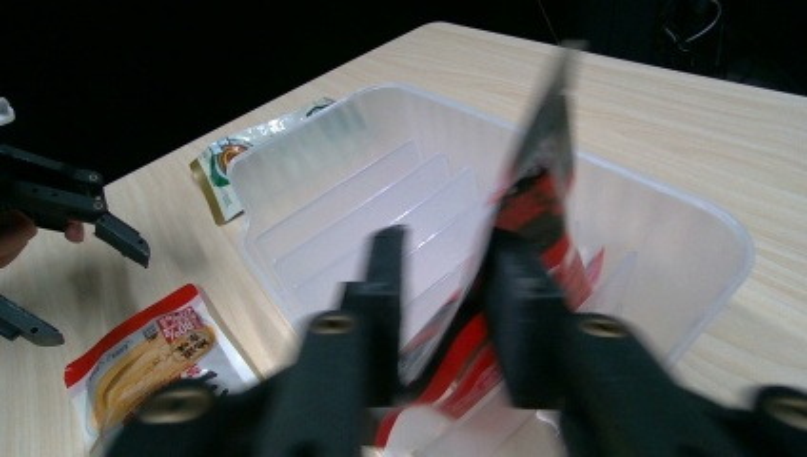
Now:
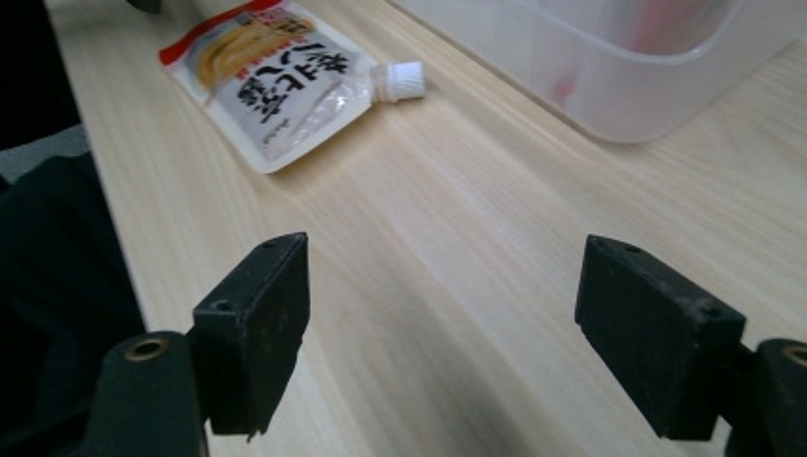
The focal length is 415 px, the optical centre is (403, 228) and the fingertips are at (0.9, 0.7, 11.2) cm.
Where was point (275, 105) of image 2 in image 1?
out of view
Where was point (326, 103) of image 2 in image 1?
out of view
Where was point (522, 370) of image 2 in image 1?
out of view
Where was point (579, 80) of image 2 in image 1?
out of view
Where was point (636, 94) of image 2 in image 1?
out of view
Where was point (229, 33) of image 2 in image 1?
[133, 351]
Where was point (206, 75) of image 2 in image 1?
[100, 409]
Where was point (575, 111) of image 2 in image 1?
out of view
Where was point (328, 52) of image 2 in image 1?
[216, 388]
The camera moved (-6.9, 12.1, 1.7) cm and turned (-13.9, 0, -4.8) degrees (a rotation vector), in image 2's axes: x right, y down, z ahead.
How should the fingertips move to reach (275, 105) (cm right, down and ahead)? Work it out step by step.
In image 1: out of view, so can't triangulate
Depth by eye: about 20.8 cm
Right of the camera = (x - centre x) * depth / focal length = (275 - 403) * 20.8 / 415 = -6.4 cm
Down from the camera = (y - centre y) * depth / focal length = (105 - 228) * 20.8 / 415 = -6.2 cm
Offset = (right, down, depth) - fingertips = (-6.4, -6.2, 20.8) - (0.9, 0.7, 11.2) = (-7.3, -6.9, 9.6) cm
If I closed now, would that point be between the fingertips? no
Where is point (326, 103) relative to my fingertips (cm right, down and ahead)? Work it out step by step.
In image 1: out of view, so can't triangulate
Depth by eye: about 20.3 cm
Right of the camera = (x - centre x) * depth / focal length = (326 - 403) * 20.3 / 415 = -3.8 cm
Down from the camera = (y - centre y) * depth / focal length = (103 - 228) * 20.3 / 415 = -6.1 cm
Offset = (right, down, depth) - fingertips = (-3.8, -6.1, 20.3) - (0.9, 0.7, 11.2) = (-4.7, -6.8, 9.1) cm
If I closed now, would that point be between the fingertips? no
